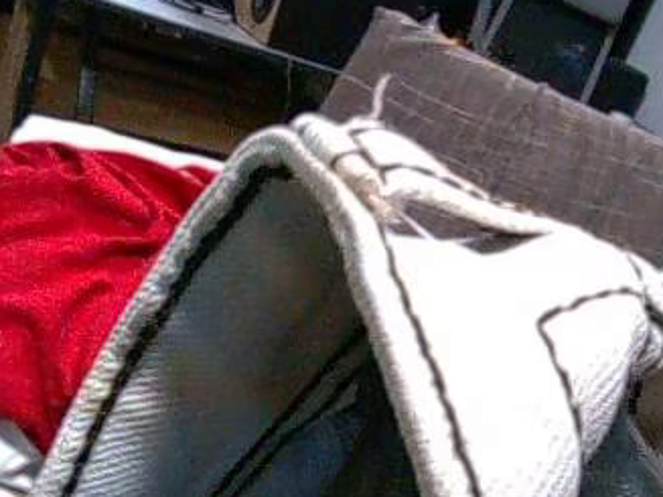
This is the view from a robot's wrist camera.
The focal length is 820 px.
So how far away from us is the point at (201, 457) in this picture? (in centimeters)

8.4 centimeters.

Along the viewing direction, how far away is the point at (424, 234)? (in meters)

0.067 meters.

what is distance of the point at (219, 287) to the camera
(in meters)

0.076 meters.

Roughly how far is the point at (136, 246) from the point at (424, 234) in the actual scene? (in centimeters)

38.3 centimeters.

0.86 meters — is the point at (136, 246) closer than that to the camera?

Yes.

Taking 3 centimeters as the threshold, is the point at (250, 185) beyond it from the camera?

Yes.

